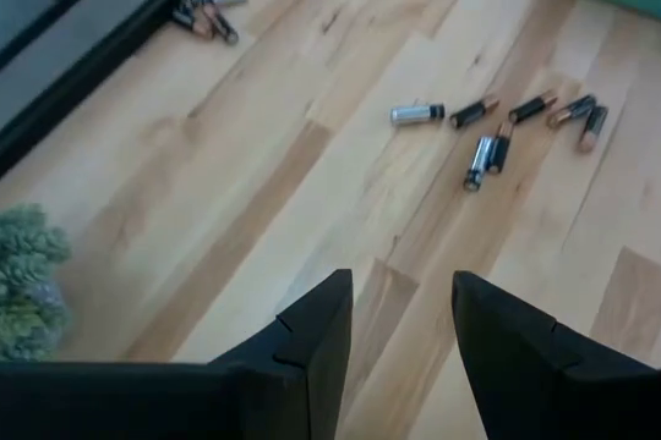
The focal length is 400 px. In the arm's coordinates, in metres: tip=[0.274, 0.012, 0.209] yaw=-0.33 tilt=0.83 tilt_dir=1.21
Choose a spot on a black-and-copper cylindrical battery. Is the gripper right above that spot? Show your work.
Black-and-copper cylindrical battery: at (541, 103)
Spot straight below the gripper: (372, 377)
Offset right in the image ≈ 0.160 m
Offset up in the image ≈ 0.239 m
Image right, in the arm's axes = (cos(yaw), sin(yaw)) = (cos(-0.33), sin(-0.33)) = (0.946, -0.324)
Image up, in the arm's axes = (-sin(yaw), cos(yaw)) = (0.324, 0.946)
Move = offset right × image right + offset up × image up = 0.160 × (0.946, -0.324) + 0.239 × (0.324, 0.946) = (0.229, 0.174) m
Target = tip + move = (0.274, 0.012) + (0.229, 0.174) = (0.503, 0.186) m
Length of the move = √(0.229² + 0.174²) = 0.288 m
Lined up (within 0.02 m)? 0.288 ≥ 0.02, so no
